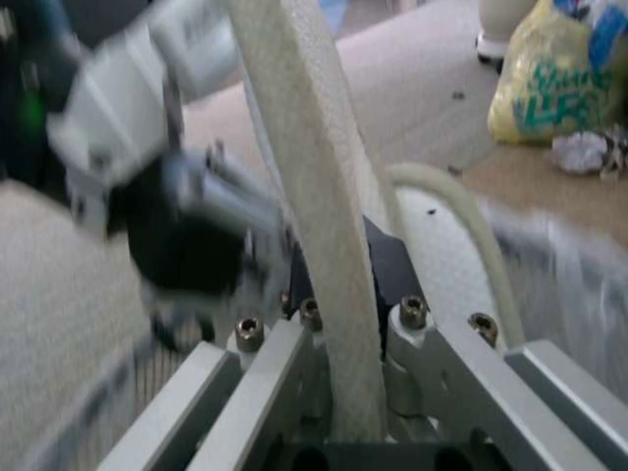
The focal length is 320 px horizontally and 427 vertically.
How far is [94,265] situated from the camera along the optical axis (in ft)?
3.632

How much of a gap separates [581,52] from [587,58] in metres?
0.018

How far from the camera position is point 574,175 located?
2.493 ft

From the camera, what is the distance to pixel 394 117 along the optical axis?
1299 mm

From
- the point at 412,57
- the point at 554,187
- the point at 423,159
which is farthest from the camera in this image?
the point at 412,57

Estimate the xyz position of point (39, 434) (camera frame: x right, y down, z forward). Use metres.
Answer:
(-0.583, 0.314, 0.669)

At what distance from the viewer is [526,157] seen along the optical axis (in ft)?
2.831

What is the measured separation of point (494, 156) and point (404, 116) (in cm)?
43.9

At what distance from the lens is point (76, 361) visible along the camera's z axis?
0.795 m

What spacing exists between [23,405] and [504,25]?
180.7 cm

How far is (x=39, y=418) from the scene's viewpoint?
0.696 metres

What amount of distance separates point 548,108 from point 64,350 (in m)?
1.354

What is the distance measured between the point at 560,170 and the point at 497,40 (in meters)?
0.762

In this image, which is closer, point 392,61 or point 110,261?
point 110,261

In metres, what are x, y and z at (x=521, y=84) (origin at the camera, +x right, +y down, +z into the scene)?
(0.563, -0.310, 0.864)

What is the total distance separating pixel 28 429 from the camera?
68.1 centimetres

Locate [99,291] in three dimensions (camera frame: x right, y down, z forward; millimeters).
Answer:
(-679, 131, 992)

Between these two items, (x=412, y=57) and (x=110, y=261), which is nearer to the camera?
(x=110, y=261)

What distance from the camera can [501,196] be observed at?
771 millimetres

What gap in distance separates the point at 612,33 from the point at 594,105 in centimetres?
13.0

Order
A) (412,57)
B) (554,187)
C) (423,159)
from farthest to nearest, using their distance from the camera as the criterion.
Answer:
(412,57), (423,159), (554,187)

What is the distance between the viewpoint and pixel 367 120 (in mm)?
1332

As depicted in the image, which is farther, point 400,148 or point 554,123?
point 400,148
